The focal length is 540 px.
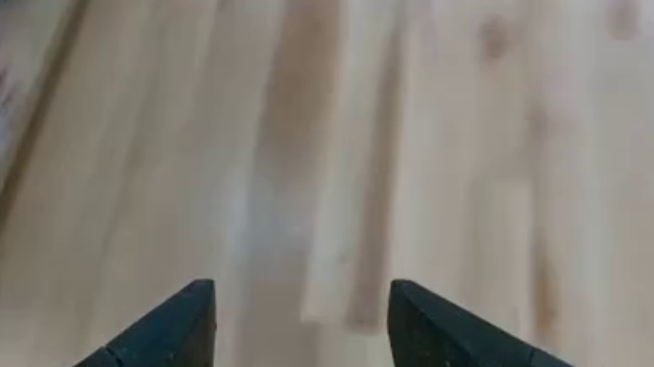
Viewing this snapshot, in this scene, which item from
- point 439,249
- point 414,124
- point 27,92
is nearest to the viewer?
point 27,92

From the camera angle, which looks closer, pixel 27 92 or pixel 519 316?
pixel 27 92

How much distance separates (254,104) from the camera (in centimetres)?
33.6

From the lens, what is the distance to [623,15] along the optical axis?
0.449 meters

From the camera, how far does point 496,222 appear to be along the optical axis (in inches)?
13.46

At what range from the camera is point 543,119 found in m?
0.386

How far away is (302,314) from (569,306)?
0.159 m

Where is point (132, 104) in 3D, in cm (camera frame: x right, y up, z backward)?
(-11.7, 4.8, -31.5)

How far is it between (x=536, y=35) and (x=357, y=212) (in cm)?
20.6

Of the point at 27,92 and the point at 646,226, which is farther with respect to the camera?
the point at 646,226

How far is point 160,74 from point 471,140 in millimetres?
202

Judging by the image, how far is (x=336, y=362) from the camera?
281mm

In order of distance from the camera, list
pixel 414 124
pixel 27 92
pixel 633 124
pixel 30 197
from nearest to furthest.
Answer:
1. pixel 27 92
2. pixel 30 197
3. pixel 414 124
4. pixel 633 124

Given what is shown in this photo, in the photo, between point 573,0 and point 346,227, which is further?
point 573,0

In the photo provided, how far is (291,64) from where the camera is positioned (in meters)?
0.355

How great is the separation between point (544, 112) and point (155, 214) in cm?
26.8

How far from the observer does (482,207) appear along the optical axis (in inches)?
13.54

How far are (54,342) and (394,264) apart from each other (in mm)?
187

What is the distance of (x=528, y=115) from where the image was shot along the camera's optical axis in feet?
1.259

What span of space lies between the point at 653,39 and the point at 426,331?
1.455 ft

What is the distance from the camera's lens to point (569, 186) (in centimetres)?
36.7

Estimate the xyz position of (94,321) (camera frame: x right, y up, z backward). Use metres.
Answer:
(-0.118, -0.070, -0.258)

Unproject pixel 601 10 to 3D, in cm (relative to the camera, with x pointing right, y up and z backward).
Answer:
(20.7, 13.1, -44.6)
